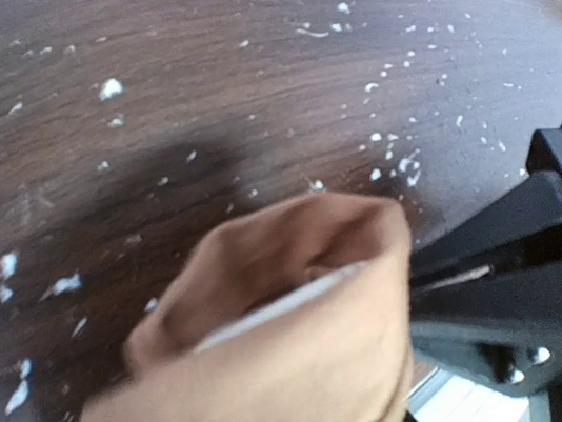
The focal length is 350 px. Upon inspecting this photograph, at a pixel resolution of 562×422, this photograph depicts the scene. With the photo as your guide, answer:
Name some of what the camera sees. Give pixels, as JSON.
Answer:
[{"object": "tan-brown underwear", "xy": [271, 365]}]

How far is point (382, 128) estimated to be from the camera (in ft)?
0.398

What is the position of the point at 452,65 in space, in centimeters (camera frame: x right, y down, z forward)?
(7.9, -6.8, 14.3)

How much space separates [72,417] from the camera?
0.244 ft

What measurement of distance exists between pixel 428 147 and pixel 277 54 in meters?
0.074

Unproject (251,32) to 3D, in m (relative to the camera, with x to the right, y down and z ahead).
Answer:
(-0.008, -0.053, 0.095)

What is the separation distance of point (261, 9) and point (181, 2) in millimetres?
25

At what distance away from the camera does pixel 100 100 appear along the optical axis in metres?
0.077

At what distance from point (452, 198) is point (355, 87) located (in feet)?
0.227

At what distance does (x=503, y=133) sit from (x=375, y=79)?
104mm

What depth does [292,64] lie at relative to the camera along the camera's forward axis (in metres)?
0.102

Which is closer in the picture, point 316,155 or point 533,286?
point 533,286

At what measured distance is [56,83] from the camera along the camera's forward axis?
71 mm

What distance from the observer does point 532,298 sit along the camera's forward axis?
0.219 ft

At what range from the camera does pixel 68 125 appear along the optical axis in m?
0.073

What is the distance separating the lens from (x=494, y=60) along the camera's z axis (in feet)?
0.538

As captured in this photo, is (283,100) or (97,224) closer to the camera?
(97,224)

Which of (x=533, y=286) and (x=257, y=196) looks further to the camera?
(x=257, y=196)
